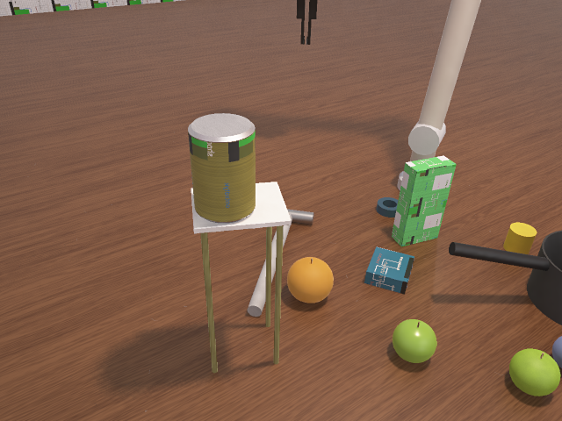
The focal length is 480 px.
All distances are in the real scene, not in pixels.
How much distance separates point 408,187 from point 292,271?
28.6cm

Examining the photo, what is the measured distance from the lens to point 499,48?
2.329 m

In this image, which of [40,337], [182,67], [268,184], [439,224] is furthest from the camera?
[182,67]

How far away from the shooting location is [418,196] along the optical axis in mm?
906

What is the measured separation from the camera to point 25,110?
151.9 centimetres

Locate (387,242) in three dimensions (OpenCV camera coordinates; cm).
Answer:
(21.9, 6.6, 97.8)

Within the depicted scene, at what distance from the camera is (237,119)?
537 millimetres

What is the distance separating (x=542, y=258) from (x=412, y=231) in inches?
9.40

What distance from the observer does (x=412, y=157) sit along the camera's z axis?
110.9cm

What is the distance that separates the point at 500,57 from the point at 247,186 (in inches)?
81.63

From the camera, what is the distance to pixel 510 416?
25.65 inches

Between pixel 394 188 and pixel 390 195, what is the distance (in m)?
0.038

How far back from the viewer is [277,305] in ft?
2.126

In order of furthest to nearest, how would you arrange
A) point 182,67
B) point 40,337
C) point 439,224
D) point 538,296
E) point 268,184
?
point 182,67 → point 439,224 → point 538,296 → point 40,337 → point 268,184

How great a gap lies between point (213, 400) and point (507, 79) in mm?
1796

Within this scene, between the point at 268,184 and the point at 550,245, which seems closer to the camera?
the point at 268,184

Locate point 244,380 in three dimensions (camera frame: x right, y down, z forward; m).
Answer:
(-0.053, 0.246, 0.690)

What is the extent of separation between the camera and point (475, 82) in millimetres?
1871

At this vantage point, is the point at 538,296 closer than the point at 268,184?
No

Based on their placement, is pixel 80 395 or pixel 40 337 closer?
pixel 80 395

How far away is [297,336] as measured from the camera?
0.761 meters

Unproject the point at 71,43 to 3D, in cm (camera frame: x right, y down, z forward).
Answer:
(-97.6, -78.0, 221.7)

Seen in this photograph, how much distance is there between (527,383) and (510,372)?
1.14 inches
